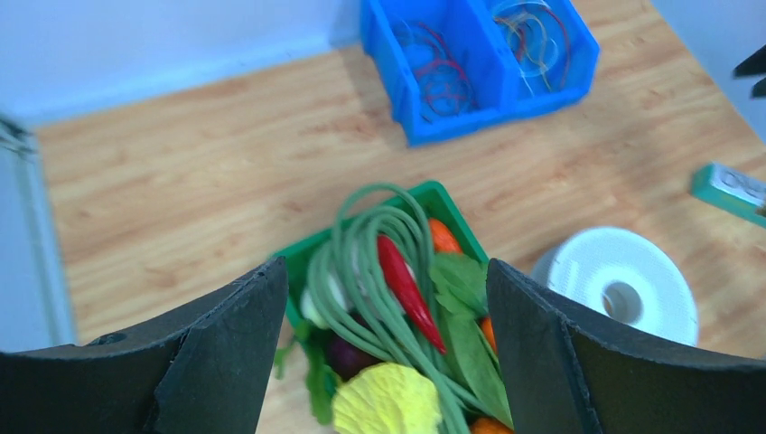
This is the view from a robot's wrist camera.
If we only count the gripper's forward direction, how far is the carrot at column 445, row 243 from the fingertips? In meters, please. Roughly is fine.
Close to 0.21 meters.
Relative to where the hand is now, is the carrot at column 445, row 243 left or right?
The answer is right.
